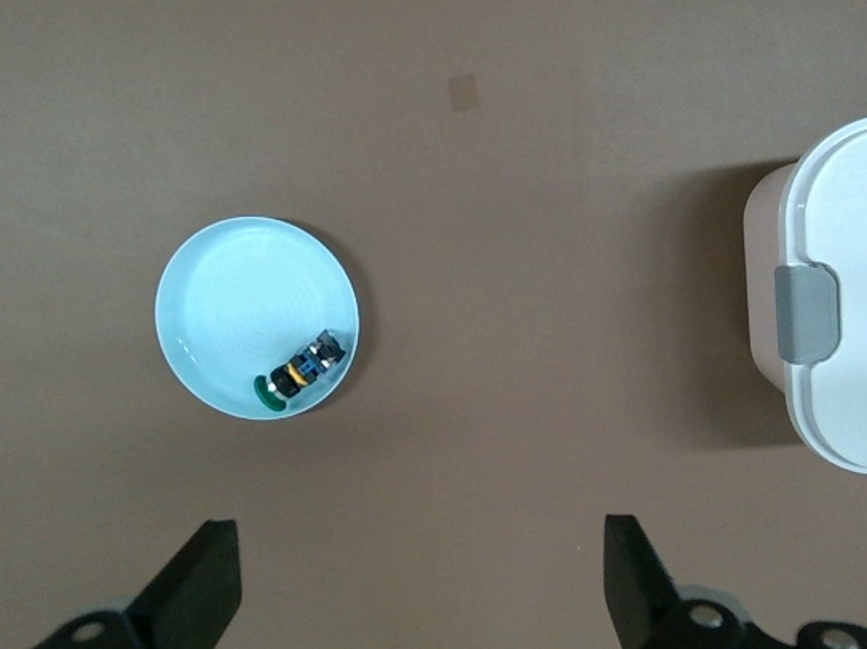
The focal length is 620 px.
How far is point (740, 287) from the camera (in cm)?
54.4
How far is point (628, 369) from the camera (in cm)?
55.9
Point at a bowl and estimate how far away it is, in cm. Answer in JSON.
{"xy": [229, 292], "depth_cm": 56.4}
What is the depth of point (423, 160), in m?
0.541
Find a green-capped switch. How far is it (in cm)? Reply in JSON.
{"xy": [300, 373], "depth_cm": 53.3}
